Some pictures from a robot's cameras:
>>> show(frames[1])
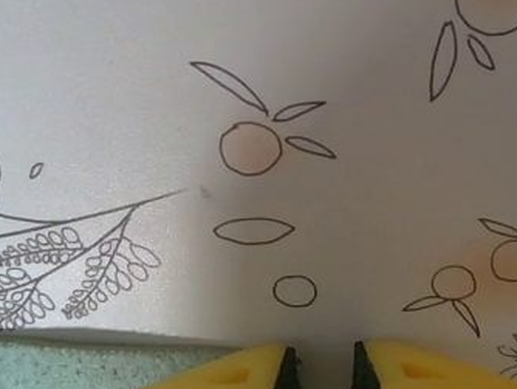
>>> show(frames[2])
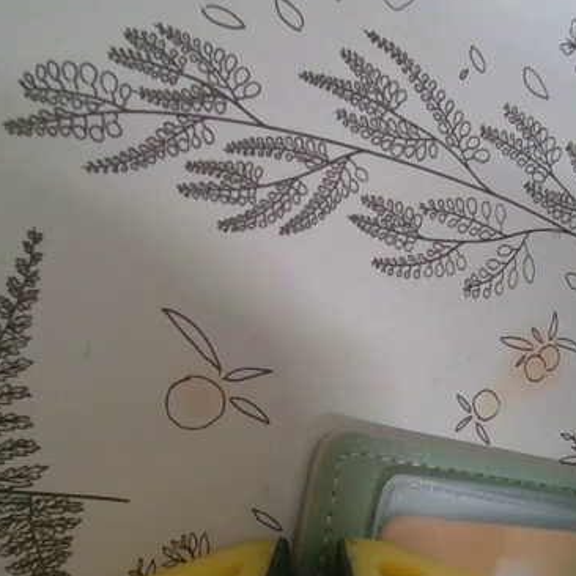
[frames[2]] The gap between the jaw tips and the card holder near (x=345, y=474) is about 1.5 cm.
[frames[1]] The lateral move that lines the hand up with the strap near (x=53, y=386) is 4.4 cm to the left.
